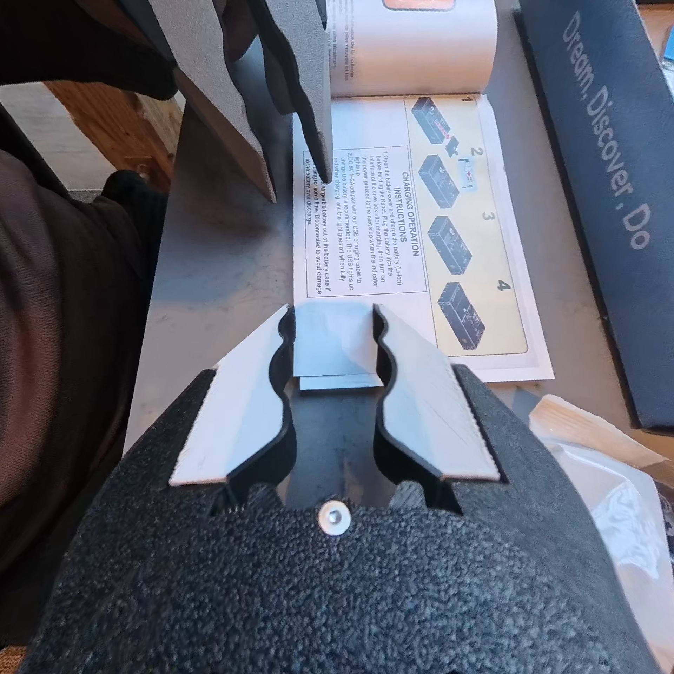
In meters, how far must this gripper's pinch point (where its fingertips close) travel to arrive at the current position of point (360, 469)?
0.081

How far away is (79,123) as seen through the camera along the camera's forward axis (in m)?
0.684

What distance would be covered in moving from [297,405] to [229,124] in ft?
0.459

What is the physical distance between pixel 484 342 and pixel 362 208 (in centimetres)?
10.5

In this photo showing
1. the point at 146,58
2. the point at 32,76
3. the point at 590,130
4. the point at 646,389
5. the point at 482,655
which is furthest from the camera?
the point at 32,76

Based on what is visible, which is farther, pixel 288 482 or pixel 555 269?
pixel 555 269

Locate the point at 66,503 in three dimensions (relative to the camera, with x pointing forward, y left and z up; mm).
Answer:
(187, 178, -110)

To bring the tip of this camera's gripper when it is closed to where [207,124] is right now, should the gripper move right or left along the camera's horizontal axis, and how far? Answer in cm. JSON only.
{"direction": "left", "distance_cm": 6.2}

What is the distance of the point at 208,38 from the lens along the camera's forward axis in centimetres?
12.1

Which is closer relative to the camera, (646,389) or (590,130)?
(646,389)

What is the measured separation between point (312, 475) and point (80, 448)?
6.41 inches

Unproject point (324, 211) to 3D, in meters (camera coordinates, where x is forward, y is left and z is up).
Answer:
(0.172, 0.008, 0.077)

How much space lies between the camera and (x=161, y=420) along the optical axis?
7.5 centimetres

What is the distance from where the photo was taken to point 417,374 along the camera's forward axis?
0.300 feet

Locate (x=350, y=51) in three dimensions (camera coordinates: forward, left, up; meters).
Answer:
(0.173, -0.008, 0.175)

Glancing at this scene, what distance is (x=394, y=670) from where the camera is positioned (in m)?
0.036

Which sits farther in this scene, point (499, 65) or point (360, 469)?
point (499, 65)

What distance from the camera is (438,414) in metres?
0.077

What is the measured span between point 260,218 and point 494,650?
7.54 inches

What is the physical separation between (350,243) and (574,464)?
14.8cm

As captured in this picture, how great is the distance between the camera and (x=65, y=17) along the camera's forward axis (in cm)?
18.1

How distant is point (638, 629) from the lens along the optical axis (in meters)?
0.043

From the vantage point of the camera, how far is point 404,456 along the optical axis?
2.67 inches

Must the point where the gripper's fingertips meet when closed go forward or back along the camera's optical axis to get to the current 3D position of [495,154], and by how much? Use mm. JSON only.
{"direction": "forward", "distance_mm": 28}

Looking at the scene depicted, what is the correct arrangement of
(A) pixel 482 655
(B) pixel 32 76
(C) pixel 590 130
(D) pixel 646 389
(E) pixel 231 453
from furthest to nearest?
(B) pixel 32 76 > (C) pixel 590 130 > (D) pixel 646 389 > (E) pixel 231 453 > (A) pixel 482 655

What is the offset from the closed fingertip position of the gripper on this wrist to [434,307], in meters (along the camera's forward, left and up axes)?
(0.004, -0.054, 0.002)

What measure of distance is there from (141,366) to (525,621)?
0.570ft
